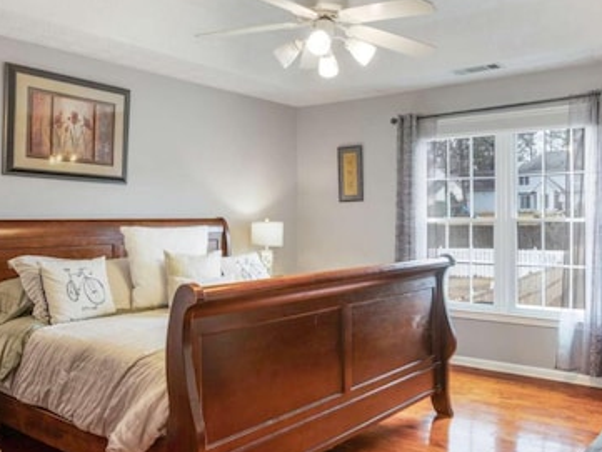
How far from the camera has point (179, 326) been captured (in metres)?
2.19

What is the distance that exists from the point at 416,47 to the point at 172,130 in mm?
2507

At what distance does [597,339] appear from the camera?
4.05 meters

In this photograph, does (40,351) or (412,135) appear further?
(412,135)

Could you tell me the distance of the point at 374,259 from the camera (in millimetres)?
5479

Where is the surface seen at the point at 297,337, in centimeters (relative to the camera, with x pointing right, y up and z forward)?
(-1, -53, 272)

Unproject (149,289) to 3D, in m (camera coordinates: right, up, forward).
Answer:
(-0.99, -0.42, 3.96)

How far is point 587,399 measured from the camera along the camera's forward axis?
3893mm

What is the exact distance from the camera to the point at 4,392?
3.30 metres

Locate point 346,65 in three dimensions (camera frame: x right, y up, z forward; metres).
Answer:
(0.40, 1.38, 4.94)

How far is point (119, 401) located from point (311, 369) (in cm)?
86

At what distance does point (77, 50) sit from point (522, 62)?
10.5 feet

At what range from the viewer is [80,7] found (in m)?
3.73

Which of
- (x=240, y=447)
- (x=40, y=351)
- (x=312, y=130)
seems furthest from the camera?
(x=312, y=130)

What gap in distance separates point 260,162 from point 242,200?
0.45m

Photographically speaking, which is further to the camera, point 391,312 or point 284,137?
point 284,137

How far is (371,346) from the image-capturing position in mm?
3199

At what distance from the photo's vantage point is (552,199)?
4.43 m

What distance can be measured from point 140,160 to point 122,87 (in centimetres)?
57

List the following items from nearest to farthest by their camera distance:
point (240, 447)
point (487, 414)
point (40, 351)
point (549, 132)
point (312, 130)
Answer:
point (240, 447), point (40, 351), point (487, 414), point (549, 132), point (312, 130)

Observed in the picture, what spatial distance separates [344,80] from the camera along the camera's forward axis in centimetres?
506

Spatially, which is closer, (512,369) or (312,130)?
(512,369)

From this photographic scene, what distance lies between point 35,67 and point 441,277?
120 inches
